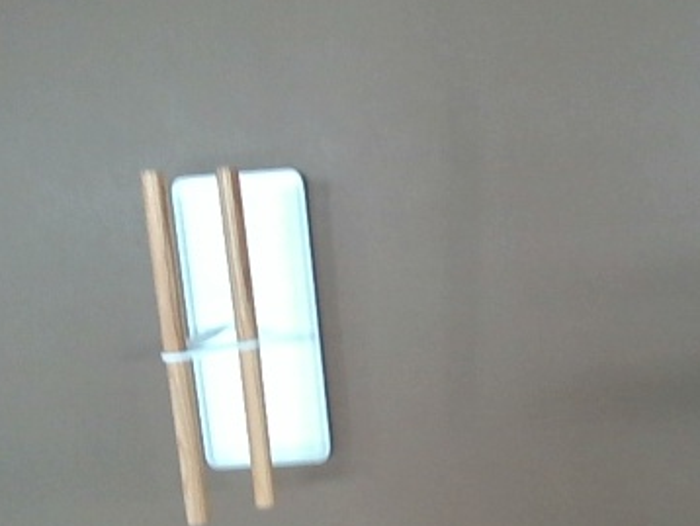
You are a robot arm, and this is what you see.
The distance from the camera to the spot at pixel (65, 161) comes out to 0.663m.
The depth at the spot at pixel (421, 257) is 0.621m.
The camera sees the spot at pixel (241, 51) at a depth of 0.637m.
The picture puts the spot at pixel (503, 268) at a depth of 0.611m.
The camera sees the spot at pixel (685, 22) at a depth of 0.582m.
